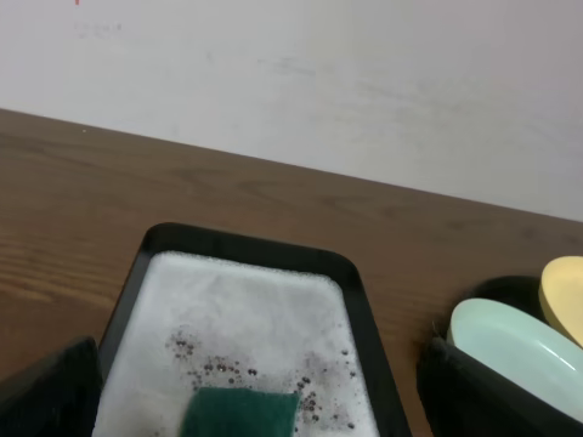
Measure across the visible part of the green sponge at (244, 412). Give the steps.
Real size: about 6.4 cm
Edge pixels: (187, 412), (295, 412)
Apparent size = 295 - 187 = 108 px
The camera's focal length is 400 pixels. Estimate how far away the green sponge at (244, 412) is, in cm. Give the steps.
Depth = focal length * real size / apparent size = 400 * 6.4 / 108 = 23.7 cm
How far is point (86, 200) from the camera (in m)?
0.409
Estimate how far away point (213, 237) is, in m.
0.346
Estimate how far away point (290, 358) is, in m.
0.289
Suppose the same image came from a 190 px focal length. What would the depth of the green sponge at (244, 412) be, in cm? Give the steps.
Depth = focal length * real size / apparent size = 190 * 6.4 / 108 = 11.3 cm
